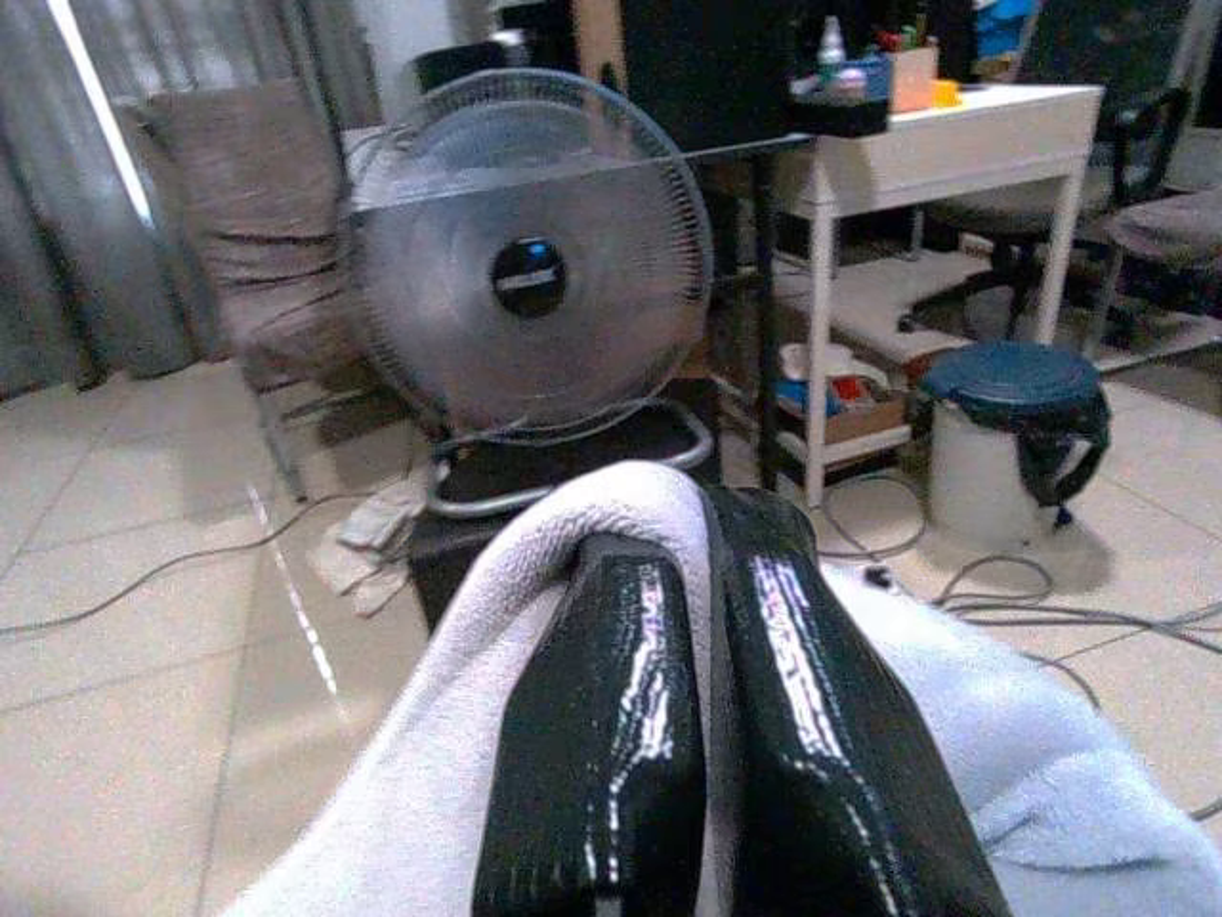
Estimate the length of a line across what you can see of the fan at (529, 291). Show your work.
Physical size: about 46.7 cm
Endpoints: (528, 446), (531, 70)
Apparent size = sqrt((531 - 528)^2 + (446 - 70)^2) = 376 px
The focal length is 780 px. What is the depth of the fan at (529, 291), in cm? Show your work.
Distance = focal length * physical size / apparent size = 780 * 46.7 / 376 = 96.9 cm
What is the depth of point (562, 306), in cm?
94.8
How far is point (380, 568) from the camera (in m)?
1.416
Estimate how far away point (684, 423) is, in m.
1.130
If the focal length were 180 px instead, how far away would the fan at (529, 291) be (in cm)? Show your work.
Distance = focal length * physical size / apparent size = 180 * 46.7 / 376 = 22.4 cm
